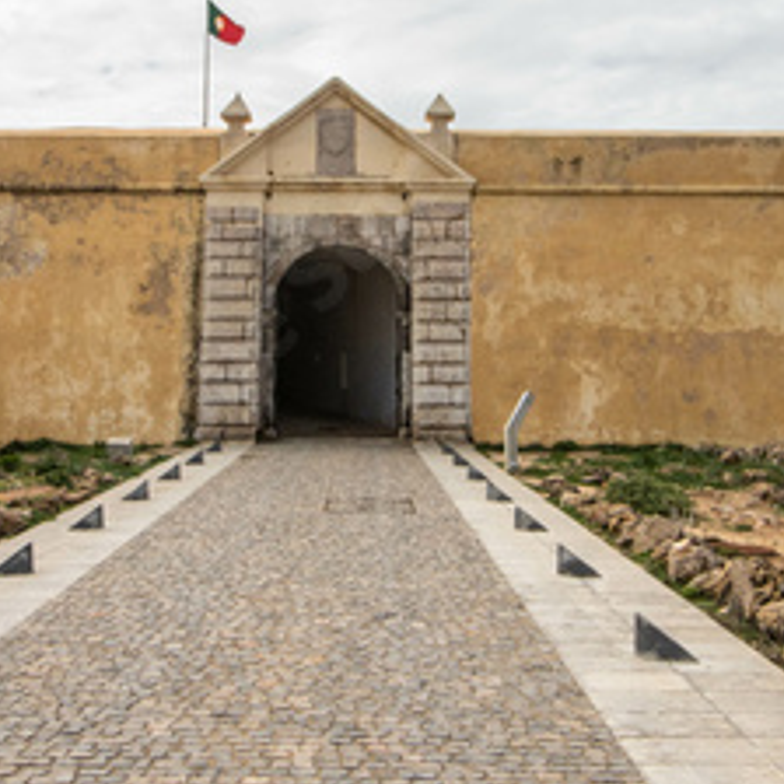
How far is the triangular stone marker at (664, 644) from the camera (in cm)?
537.1
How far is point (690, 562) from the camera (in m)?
7.117
